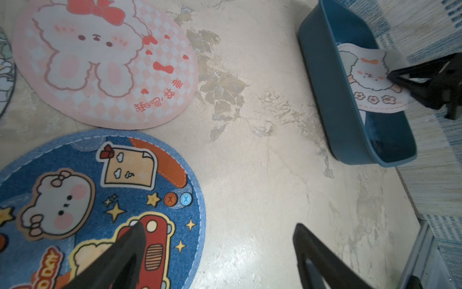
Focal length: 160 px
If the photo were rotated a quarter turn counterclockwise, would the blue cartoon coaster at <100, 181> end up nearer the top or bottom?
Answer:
Bottom.
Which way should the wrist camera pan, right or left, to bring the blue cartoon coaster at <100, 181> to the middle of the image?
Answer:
Left.
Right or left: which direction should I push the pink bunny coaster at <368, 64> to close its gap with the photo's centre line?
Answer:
Left.
